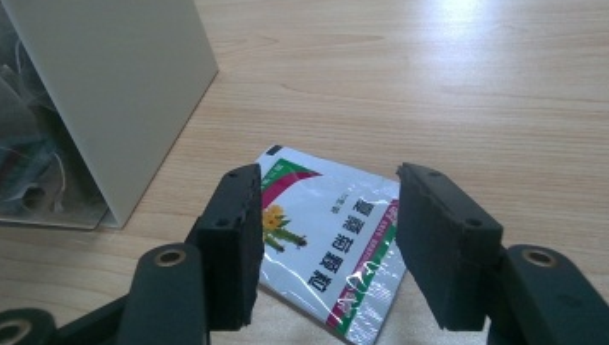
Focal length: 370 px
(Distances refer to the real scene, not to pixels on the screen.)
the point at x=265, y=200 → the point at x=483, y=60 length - 5.8 inches
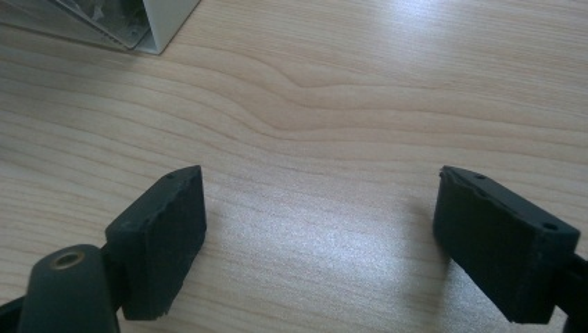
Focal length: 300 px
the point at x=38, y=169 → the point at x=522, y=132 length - 7.8 inches
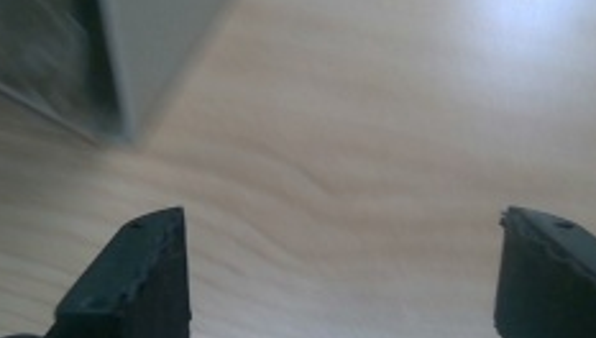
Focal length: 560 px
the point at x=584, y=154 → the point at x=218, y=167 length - 4.7 inches
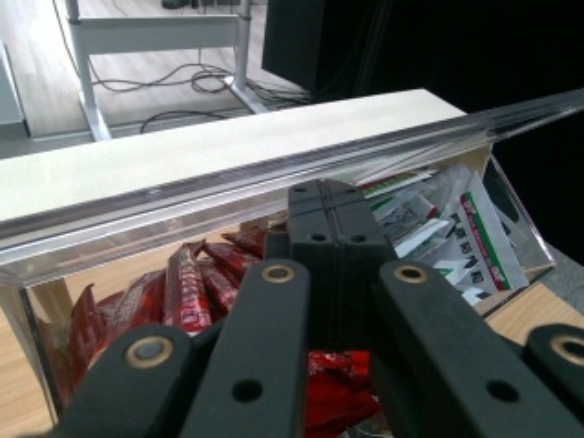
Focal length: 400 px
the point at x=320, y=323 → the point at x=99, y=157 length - 5.1 inches
